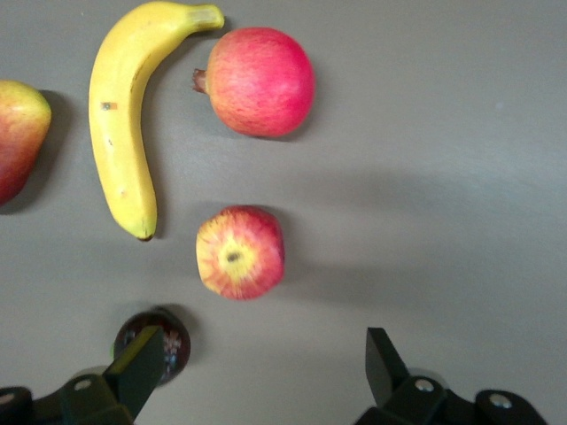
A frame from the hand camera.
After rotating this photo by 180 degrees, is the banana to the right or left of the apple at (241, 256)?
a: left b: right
b: right
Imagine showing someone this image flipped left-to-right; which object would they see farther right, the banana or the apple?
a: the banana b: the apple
a: the banana
